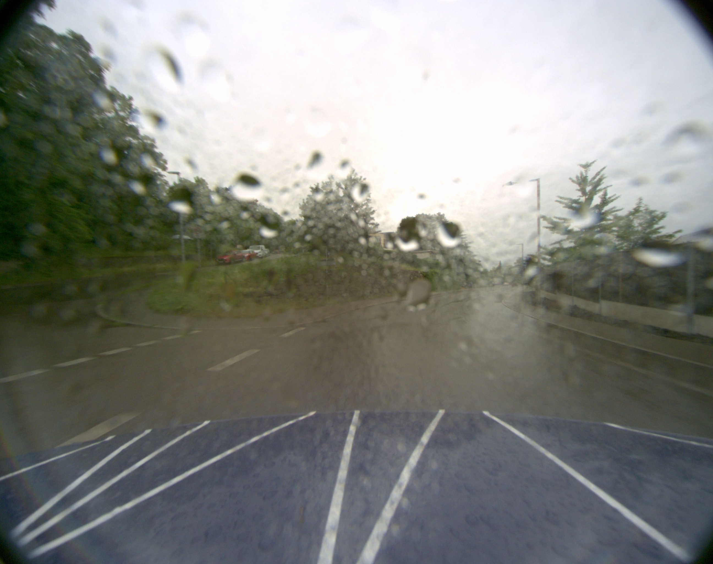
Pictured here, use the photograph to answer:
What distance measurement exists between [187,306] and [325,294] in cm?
800

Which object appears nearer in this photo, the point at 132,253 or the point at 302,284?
the point at 302,284

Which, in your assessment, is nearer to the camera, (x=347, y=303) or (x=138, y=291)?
(x=138, y=291)

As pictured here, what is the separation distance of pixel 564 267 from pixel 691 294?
9947 millimetres

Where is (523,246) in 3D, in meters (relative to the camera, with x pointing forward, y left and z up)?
(41.31, -27.34, 6.38)

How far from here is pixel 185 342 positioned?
677cm

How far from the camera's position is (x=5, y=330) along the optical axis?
6.94 metres

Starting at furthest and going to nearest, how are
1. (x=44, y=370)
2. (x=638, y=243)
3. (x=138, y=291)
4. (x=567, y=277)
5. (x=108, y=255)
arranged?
(x=108, y=255) > (x=567, y=277) > (x=138, y=291) > (x=638, y=243) > (x=44, y=370)

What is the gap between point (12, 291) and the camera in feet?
40.0

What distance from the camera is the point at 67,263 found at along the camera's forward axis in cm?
1684

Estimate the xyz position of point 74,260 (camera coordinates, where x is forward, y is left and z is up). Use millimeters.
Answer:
(17248, 19489, 1696)

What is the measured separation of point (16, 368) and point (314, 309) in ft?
33.8

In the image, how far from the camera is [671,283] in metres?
7.46

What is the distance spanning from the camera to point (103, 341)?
21.3 feet

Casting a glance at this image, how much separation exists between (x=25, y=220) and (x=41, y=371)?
16434mm

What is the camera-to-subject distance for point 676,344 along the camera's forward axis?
6783 mm

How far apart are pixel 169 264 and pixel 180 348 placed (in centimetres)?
2155

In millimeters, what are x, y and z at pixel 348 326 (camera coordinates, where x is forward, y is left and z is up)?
(9459, 347, -1583)

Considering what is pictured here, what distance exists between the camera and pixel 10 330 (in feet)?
22.9

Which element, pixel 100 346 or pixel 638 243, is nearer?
pixel 100 346

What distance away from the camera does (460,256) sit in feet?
218

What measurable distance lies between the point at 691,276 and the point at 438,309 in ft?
36.6

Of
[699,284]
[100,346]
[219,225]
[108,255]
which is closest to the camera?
[100,346]
